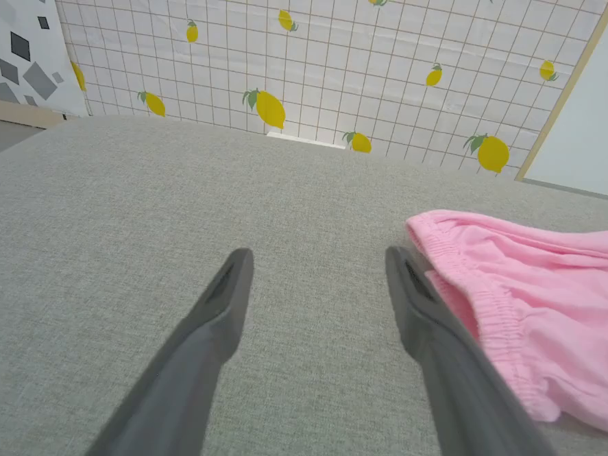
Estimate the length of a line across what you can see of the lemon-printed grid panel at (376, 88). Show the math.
Actual size ~ 111.5 cm
Endpoints: (87, 88), (565, 88)
Size in the image = 565 - 87 = 478 px
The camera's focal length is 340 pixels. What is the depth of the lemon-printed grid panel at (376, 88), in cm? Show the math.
Depth = focal length * actual size / size in the image = 340 * 111.5 / 478 = 79.3 cm
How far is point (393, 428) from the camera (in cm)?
15.8
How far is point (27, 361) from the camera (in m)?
0.165
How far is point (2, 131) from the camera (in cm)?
95.0
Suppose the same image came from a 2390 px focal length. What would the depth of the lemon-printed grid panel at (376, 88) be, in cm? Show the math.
Depth = focal length * actual size / size in the image = 2390 * 111.5 / 478 = 557.5 cm
